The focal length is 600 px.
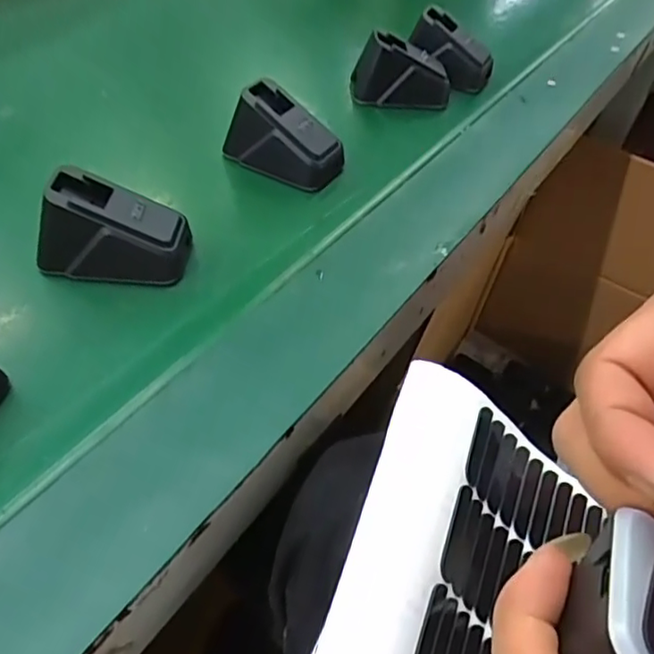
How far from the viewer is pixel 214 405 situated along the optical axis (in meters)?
0.252

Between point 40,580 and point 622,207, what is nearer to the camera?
point 40,580

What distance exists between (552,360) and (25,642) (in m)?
0.908

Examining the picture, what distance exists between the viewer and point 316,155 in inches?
13.86

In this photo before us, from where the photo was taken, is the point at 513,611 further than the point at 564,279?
No

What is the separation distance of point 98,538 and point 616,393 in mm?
169

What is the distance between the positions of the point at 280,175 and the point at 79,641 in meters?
0.263

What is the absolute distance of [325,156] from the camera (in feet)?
1.166

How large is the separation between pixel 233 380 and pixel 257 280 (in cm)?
6.1

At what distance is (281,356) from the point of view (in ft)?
0.901

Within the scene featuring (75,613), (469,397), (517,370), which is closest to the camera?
(75,613)

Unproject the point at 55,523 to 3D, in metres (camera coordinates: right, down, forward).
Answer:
(-0.092, 0.066, 0.205)

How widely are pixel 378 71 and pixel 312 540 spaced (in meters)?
0.340

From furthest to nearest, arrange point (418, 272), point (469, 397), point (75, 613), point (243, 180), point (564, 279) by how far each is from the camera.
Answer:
1. point (564, 279)
2. point (243, 180)
3. point (418, 272)
4. point (469, 397)
5. point (75, 613)

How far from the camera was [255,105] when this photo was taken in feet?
1.154

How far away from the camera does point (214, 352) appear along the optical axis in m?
0.273

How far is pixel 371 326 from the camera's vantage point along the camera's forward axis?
11.28 inches

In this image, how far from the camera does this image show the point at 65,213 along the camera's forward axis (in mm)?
276

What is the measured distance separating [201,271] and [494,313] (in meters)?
0.690

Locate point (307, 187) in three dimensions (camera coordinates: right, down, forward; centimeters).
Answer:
(-1.1, -8.4, 36.2)

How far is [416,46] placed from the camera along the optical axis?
1.439ft

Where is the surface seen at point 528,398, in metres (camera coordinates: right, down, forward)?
(0.323, 0.114, 0.971)

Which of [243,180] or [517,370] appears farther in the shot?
[517,370]
